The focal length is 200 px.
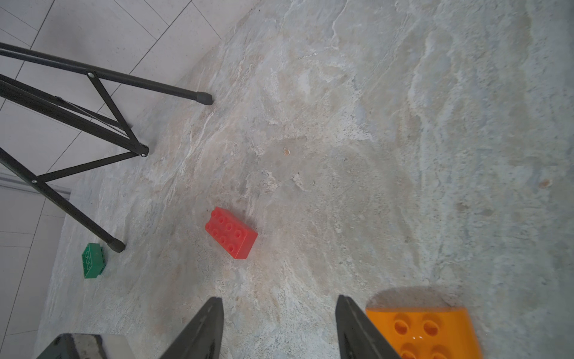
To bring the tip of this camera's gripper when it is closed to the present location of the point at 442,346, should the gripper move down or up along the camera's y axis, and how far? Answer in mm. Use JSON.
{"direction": "down", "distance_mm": 39}

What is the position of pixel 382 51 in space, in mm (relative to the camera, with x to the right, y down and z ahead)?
(110, -137, 213)

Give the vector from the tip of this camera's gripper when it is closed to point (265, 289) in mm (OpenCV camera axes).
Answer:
(-15, 47, 118)

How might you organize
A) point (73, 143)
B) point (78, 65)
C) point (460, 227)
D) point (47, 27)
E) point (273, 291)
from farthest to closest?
point (73, 143) > point (47, 27) > point (78, 65) > point (273, 291) > point (460, 227)

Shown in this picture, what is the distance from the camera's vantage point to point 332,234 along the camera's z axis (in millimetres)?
191

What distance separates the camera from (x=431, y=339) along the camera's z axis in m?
0.126

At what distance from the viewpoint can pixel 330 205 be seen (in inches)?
7.86

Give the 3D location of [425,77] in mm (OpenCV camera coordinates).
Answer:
(135, -96, 184)

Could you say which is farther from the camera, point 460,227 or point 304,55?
point 304,55

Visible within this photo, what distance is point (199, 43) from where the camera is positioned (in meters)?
0.405

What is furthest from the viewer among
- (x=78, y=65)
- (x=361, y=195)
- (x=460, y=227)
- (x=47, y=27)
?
(x=47, y=27)

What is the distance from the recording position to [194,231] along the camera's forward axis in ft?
0.968

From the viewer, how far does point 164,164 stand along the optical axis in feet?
1.277

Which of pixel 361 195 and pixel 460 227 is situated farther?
pixel 361 195

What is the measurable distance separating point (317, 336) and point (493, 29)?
0.929 feet

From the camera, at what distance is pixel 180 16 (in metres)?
0.366

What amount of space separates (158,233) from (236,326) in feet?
0.688

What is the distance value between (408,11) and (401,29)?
0.78 inches

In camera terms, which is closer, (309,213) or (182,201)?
(309,213)

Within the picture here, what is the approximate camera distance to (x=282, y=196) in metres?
0.232

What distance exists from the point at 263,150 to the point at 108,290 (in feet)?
1.296

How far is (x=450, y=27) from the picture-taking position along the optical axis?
0.604 feet

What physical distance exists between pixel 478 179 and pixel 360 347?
155 millimetres

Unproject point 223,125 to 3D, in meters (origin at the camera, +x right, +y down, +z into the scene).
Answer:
(-0.088, -0.097, 0.324)

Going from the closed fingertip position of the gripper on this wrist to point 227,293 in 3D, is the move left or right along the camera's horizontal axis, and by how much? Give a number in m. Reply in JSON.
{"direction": "left", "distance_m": 0.060}

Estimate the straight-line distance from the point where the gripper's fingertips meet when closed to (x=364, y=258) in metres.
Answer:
0.107

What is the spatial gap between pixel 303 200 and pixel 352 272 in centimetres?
8.0
